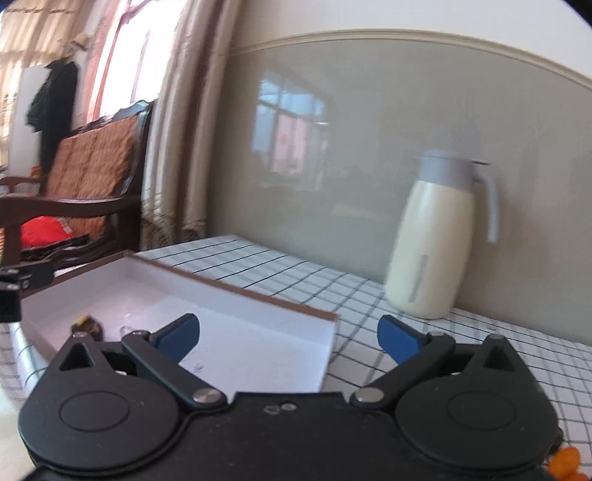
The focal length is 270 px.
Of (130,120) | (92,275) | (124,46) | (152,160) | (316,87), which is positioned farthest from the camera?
(124,46)

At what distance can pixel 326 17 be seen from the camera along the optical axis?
0.523 m

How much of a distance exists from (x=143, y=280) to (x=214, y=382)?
226 mm

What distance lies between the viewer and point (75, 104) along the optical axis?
55.25 inches

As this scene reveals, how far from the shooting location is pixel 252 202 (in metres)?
0.715

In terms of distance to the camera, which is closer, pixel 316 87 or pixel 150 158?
pixel 316 87

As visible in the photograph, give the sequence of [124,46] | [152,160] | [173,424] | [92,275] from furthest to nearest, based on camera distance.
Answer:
[124,46] > [152,160] > [92,275] > [173,424]

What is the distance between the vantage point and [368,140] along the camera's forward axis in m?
0.535

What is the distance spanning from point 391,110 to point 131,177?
76.9 cm

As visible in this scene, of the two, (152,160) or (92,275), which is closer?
(92,275)

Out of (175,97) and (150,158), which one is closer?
(175,97)

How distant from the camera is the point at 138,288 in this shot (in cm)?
36.8

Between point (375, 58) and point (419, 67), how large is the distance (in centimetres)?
10.2

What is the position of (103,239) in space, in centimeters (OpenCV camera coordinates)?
(-61.0, -4.3, 75.4)

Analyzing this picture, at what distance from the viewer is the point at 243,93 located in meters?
0.678

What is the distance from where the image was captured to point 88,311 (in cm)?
28.4

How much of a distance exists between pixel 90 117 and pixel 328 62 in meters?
1.783

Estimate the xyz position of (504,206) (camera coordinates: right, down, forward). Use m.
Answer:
(0.414, -0.088, 0.409)

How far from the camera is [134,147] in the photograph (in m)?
0.756

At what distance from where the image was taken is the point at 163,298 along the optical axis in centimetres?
36.0

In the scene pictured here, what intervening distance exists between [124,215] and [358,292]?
2.344 feet

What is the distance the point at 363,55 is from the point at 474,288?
1.844 feet

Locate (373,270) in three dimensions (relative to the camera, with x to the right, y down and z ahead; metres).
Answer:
(0.179, 0.039, 0.573)
